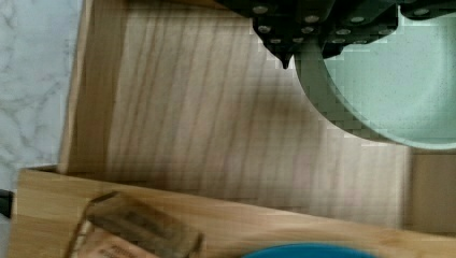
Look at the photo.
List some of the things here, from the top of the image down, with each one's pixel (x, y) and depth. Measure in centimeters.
1. wooden drawer: [166, 96], 37.1 cm
2. brown cardboard box: [115, 225], 21.5 cm

